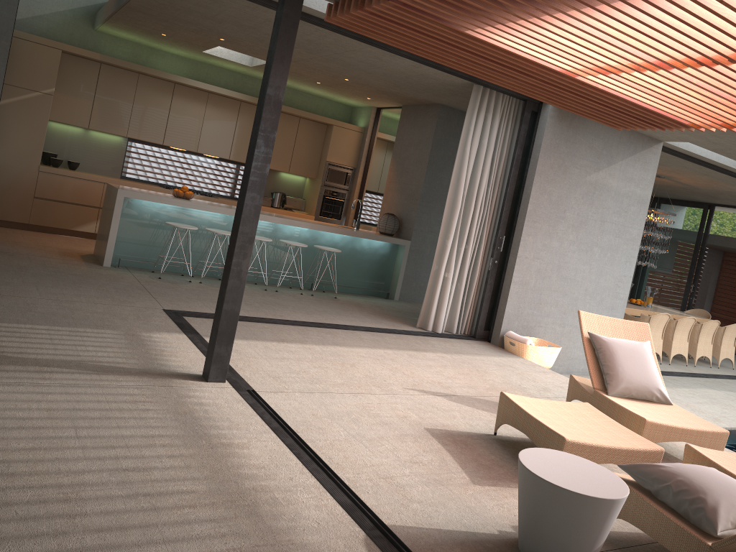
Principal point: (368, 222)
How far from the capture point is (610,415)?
4.74 meters

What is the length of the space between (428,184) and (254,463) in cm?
667

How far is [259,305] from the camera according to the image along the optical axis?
270 inches

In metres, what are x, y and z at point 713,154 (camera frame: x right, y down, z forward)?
(4.98, -0.98, 9.16)

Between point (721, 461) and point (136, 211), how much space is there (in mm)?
6267

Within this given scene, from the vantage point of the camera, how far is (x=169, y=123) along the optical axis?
31.4 feet

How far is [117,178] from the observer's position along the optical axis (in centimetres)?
949

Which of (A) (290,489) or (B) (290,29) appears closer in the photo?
(A) (290,489)

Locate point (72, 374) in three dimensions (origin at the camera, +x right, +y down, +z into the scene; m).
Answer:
(-1.73, 0.89, 3.71)

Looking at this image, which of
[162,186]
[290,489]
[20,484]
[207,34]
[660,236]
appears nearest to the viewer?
[20,484]

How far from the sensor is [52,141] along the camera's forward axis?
9.15 meters

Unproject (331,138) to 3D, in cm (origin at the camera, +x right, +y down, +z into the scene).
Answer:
(-61, -142, 1071)

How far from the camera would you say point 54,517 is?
2293mm

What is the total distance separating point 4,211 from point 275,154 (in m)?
4.01

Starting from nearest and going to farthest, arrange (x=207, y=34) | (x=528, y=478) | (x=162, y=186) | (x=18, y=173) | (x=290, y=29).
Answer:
(x=528, y=478)
(x=290, y=29)
(x=207, y=34)
(x=18, y=173)
(x=162, y=186)

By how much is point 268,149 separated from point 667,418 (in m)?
3.43

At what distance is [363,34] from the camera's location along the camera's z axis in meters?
5.52

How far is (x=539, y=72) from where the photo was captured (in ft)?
18.3

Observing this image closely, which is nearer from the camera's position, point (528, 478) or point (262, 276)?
point (528, 478)

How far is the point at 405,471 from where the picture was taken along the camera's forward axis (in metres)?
3.38

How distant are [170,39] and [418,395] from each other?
6.23 m

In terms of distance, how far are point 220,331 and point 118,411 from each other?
2.86 feet

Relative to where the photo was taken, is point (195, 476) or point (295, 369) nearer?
point (195, 476)
